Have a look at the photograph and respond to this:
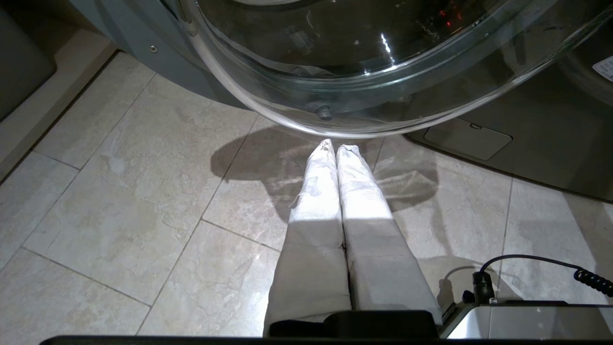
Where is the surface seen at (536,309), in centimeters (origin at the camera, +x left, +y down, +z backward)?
(-31.1, 18.1, -42.4)

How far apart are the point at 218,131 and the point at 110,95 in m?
0.330

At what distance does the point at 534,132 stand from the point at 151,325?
0.876 meters

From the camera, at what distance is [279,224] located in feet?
2.380

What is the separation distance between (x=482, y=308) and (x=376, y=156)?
447 millimetres

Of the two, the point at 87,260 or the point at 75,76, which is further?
the point at 75,76

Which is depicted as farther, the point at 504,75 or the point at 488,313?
the point at 488,313

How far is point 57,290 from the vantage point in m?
0.659

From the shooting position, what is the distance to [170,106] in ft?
2.803

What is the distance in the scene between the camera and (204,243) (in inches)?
27.73

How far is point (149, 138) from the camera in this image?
0.812 m

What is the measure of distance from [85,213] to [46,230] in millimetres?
88

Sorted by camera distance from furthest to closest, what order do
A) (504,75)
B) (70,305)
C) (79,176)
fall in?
(79,176), (70,305), (504,75)

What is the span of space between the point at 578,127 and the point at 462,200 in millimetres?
266

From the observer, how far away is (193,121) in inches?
32.92

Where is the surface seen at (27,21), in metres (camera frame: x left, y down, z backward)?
(0.801, -0.441, -0.894)

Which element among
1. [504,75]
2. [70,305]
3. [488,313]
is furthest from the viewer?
[70,305]

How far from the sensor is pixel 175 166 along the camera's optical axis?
0.781m

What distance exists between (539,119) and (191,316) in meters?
0.797

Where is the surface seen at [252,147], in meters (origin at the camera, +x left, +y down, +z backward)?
(0.143, -0.073, -0.807)

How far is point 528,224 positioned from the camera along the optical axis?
74.0 centimetres

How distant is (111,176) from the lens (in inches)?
30.11

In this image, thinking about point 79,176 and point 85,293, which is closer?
point 85,293
